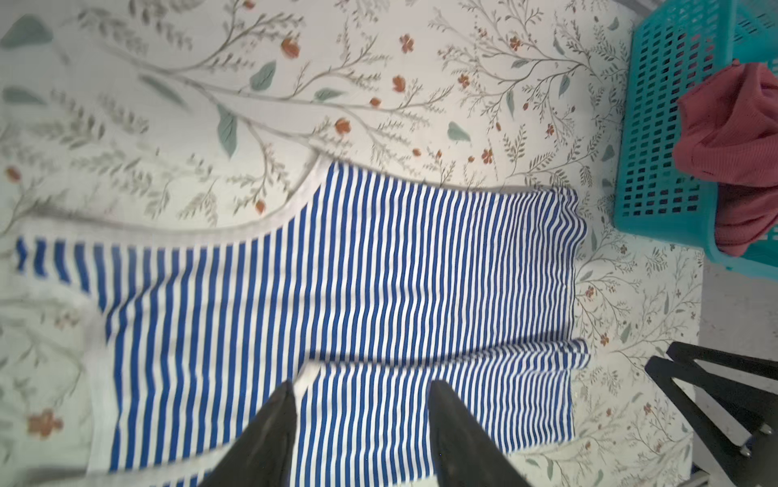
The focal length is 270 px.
> Which way should the basket near (652, 214) slide to get closer to the centre of the photo, right or left? Format: JSON
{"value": "left"}
> Swinging the camera to the left, is the basket near (652, 214) lost from view later or earlier than the middle of the current shot? Format: JSON
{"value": "earlier"}
